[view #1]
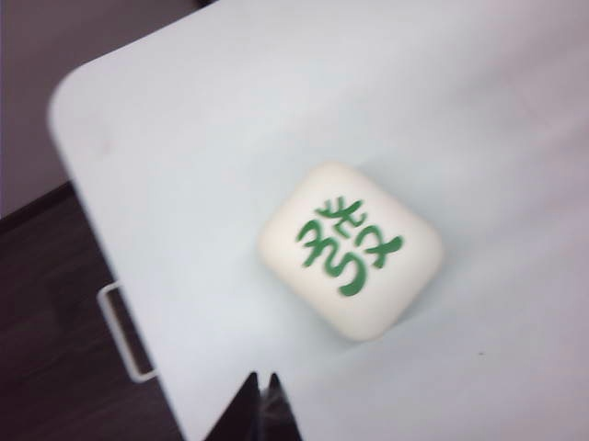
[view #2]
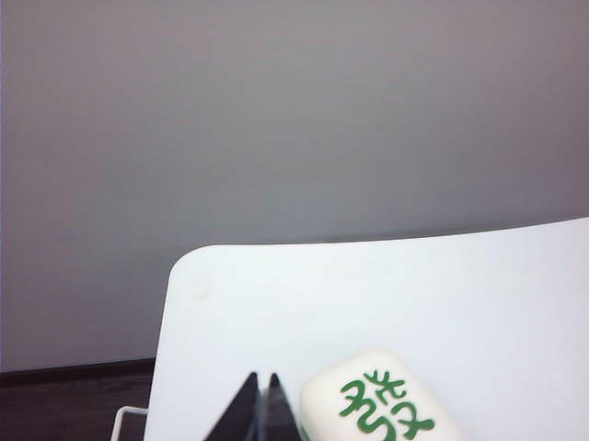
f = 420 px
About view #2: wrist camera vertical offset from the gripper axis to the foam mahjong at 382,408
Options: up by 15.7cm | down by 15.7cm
down by 15.7cm
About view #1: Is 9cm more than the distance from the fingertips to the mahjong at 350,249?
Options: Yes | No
No
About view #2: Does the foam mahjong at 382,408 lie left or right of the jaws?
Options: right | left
right
